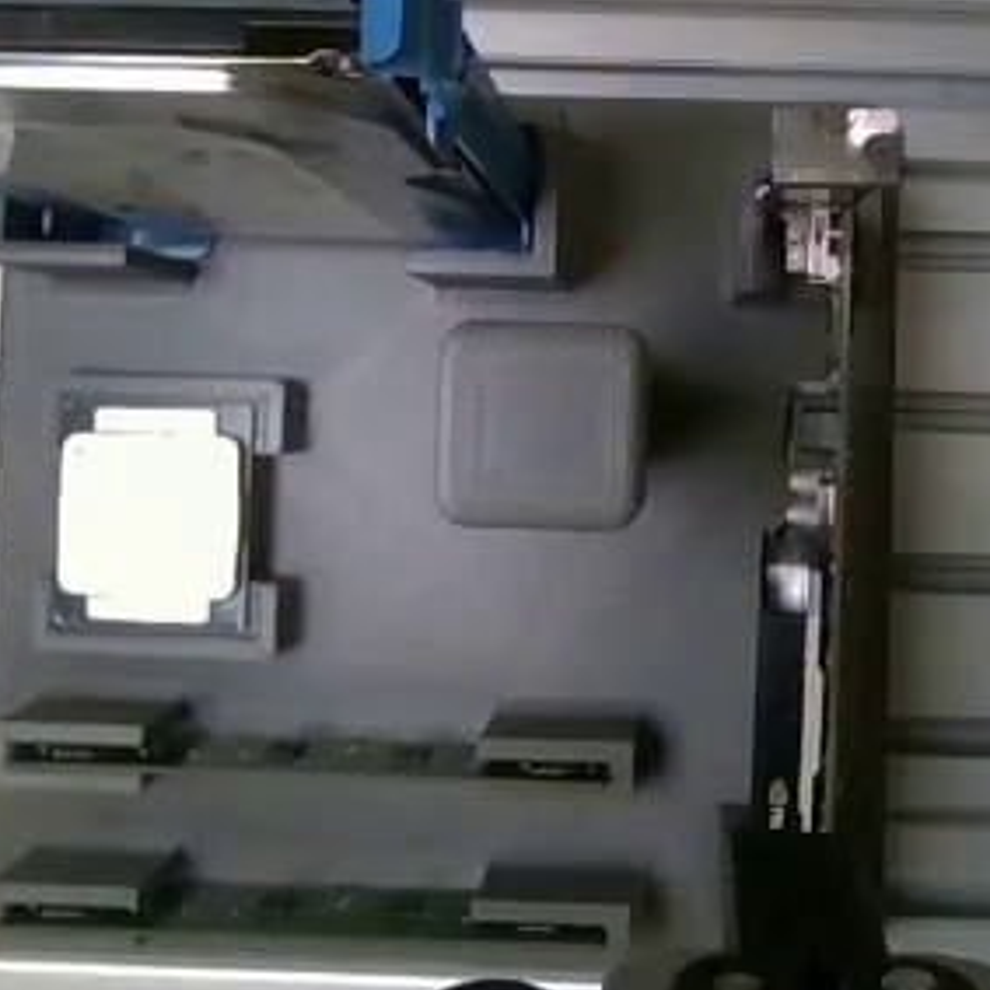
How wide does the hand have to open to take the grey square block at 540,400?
29 millimeters
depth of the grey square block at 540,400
189 millimeters
